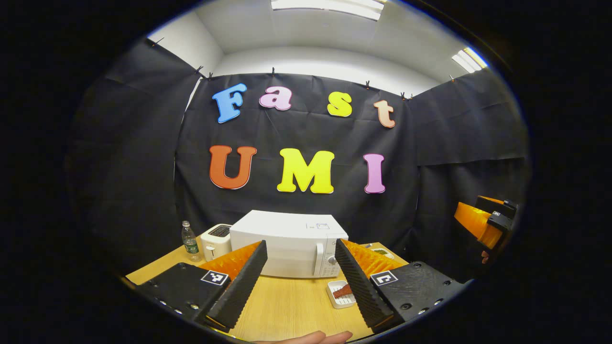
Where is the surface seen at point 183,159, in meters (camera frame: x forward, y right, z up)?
(0.740, -0.754, 0.109)

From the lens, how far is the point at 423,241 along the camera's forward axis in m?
0.735

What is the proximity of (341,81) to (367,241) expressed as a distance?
136.4cm

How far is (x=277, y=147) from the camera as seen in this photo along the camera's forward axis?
0.896 meters

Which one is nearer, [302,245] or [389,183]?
[302,245]

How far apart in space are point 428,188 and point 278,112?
119.7 cm

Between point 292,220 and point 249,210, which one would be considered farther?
point 249,210

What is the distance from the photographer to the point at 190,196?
30.14 inches

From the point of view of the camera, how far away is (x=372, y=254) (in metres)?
0.107

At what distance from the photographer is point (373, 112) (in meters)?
0.956

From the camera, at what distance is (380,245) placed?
0.745 meters

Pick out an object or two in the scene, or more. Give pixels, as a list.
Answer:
- food tray (340, 292)

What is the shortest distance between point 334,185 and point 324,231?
462mm

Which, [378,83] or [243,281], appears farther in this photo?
[378,83]

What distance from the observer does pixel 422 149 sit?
874 mm

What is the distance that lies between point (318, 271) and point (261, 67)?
151.5 centimetres

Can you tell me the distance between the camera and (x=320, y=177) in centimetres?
90.5

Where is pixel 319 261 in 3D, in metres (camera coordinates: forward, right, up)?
(0.435, 0.054, -0.329)
